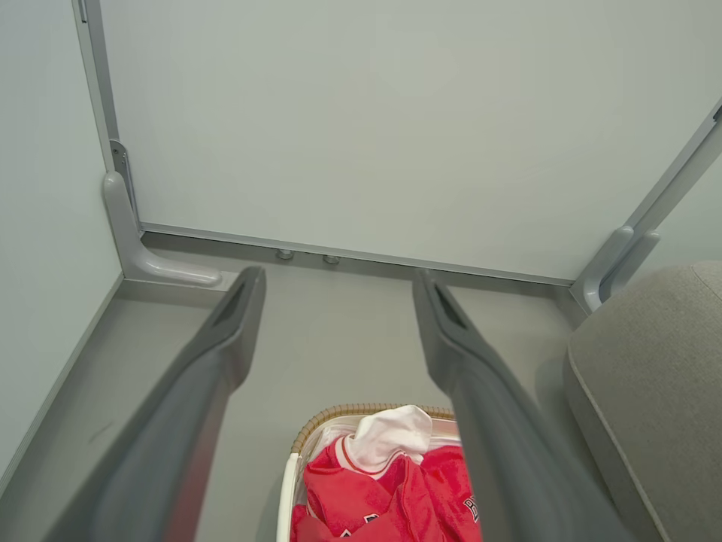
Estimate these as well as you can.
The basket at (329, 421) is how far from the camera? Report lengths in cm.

41.3

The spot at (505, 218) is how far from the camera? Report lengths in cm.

73.7

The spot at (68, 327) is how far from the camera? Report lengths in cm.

42.6

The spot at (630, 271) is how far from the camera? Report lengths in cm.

85.0

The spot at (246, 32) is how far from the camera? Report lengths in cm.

47.3

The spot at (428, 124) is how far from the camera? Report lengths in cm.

59.3

